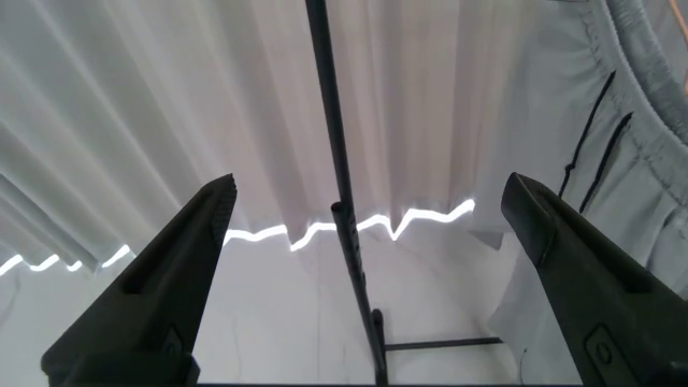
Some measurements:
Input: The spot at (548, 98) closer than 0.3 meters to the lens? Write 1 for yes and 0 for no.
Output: 0
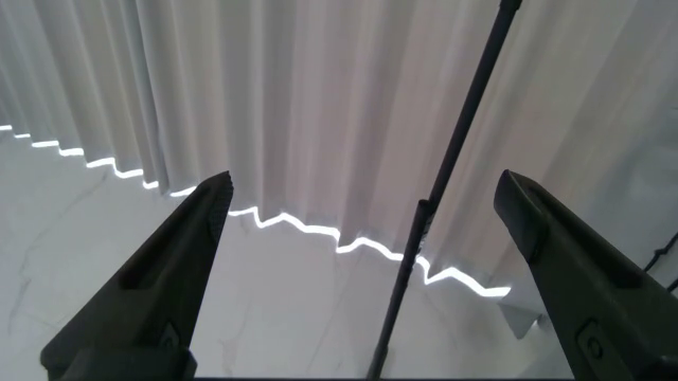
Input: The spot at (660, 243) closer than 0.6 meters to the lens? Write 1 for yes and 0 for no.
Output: 0
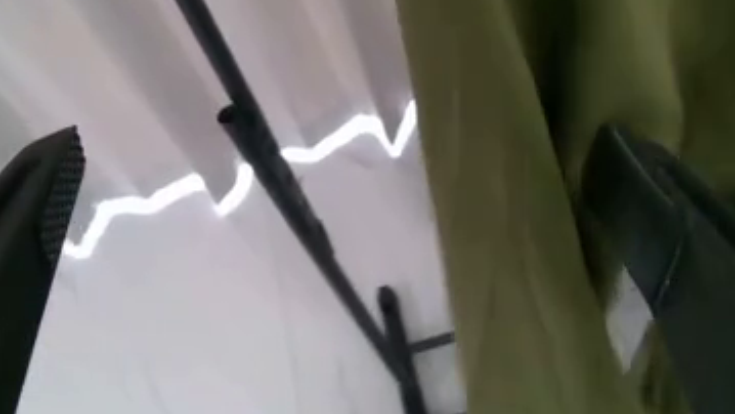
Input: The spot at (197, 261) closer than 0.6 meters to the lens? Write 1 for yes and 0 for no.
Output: 0
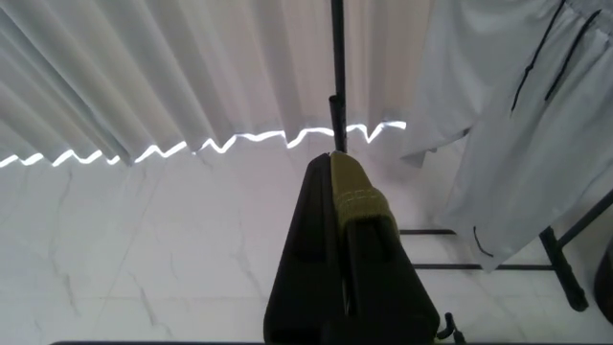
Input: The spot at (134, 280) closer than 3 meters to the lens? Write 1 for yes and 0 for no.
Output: 1
